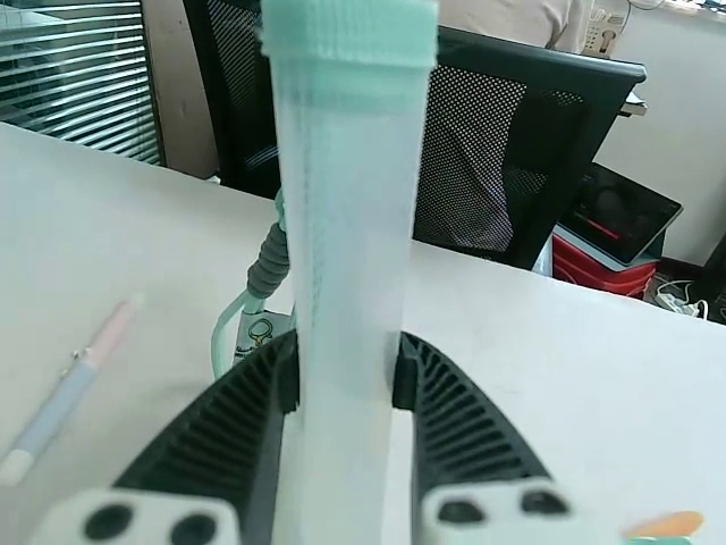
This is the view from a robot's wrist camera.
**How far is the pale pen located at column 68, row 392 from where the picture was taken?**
0.248 m

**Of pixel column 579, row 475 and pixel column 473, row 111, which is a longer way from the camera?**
pixel column 473, row 111

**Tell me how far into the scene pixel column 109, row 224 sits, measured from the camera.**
0.359 m

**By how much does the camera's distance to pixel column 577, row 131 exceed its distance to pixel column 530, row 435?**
0.270 m

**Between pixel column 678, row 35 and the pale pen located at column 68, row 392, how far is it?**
2.119 m

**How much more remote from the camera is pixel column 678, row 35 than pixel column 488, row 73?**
1.233 m

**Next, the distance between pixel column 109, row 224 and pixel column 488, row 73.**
0.387 m

